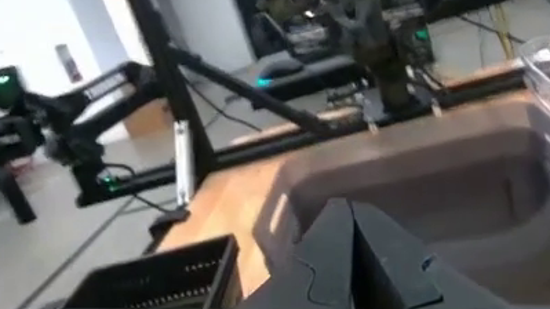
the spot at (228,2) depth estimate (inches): 174.5
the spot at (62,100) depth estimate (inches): 31.8
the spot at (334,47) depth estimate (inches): 22.4
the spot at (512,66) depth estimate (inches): 28.6
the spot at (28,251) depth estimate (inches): 126.3
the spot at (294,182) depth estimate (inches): 14.5
